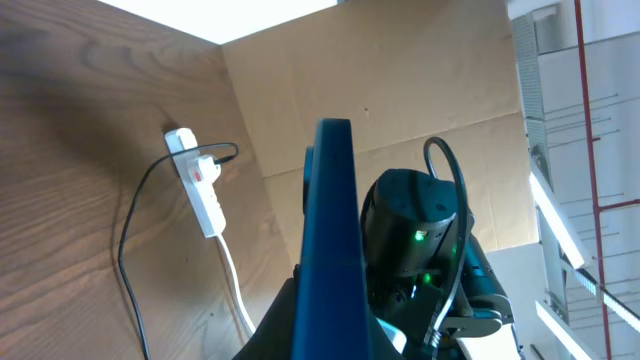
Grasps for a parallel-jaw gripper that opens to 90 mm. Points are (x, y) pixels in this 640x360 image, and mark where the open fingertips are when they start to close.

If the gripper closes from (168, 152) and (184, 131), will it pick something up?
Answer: No

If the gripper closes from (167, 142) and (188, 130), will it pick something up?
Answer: No

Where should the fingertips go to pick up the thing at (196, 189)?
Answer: [[211, 153], [218, 181]]

